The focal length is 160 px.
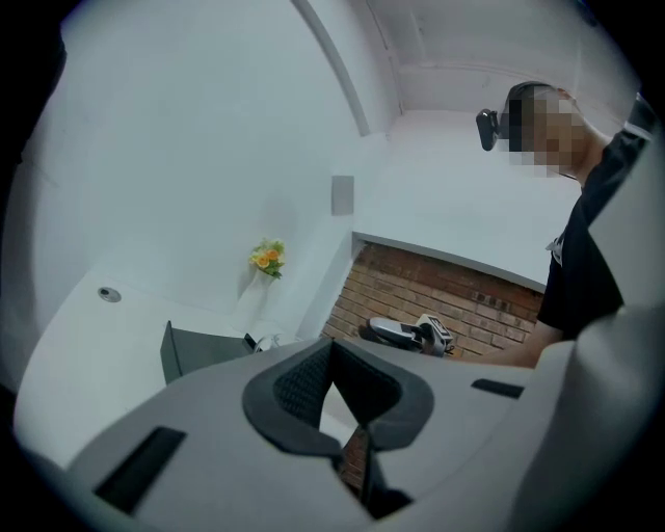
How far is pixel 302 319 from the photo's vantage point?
73.4 centimetres

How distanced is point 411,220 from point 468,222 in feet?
0.919

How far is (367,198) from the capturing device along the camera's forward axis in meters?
0.899

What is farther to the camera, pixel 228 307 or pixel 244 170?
pixel 228 307

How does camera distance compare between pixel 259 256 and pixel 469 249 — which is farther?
pixel 469 249

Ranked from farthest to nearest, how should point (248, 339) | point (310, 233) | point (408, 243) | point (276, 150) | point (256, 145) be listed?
point (310, 233) → point (408, 243) → point (276, 150) → point (256, 145) → point (248, 339)

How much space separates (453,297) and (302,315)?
746 mm

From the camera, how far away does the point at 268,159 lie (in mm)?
517

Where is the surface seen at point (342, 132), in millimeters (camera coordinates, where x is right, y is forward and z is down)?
(53, 771, -790)

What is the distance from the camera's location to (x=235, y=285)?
56.3 centimetres

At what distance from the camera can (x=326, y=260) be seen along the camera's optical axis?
31.62 inches

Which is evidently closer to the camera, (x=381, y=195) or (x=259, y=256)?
(x=259, y=256)

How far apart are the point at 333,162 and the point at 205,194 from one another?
67.5 cm

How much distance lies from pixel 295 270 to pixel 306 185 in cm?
43.3

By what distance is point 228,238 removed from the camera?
0.495 m

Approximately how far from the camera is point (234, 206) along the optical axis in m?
0.480

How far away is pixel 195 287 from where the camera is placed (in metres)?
0.437

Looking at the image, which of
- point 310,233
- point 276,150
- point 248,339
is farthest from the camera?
point 310,233

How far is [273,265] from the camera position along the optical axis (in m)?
0.523

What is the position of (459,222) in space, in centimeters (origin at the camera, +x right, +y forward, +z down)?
(60.9, 62.4, -20.2)

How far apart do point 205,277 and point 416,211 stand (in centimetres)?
98.4

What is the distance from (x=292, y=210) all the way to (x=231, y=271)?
0.375 meters

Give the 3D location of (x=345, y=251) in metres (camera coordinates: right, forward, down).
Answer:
(0.068, 0.877, -0.072)
